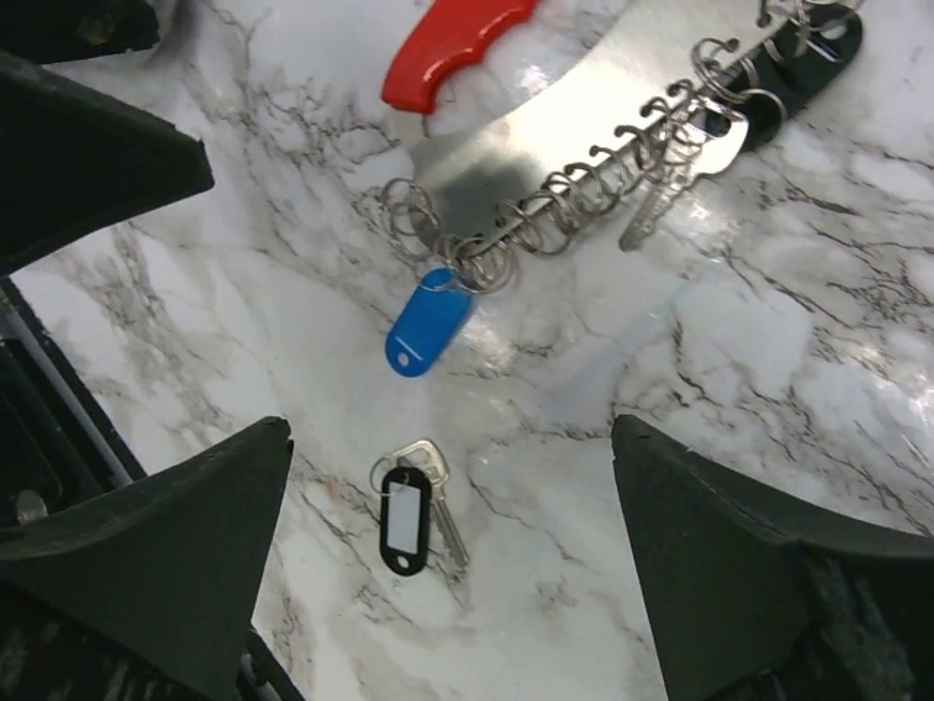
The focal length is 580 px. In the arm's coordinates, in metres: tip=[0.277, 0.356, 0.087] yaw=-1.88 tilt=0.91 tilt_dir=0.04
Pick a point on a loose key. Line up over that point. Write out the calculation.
Loose key: at (407, 514)
Where the gripper would land: (533, 399)
Offset right in the picture ≈ -0.053 m
Offset up in the picture ≈ -0.050 m
Picture right, in the arm's axes = (cos(yaw), sin(yaw)) = (cos(-1.88), sin(-1.88)) = (-0.304, -0.953)
Picture up, in the arm's axes = (-sin(yaw), cos(yaw)) = (0.953, -0.304)
Move = offset right · picture right + offset up · picture up = -0.053 · (-0.304, -0.953) + (-0.050) · (0.953, -0.304) = (-0.032, 0.066) m
New position = tip + move = (0.277, 0.356) + (-0.032, 0.066) = (0.245, 0.422) m
Length of the move = √((-0.032)² + 0.066²) = 0.073 m
Lined up to begin with (within 0.02 m)? 0.073 ≥ 0.02, so no
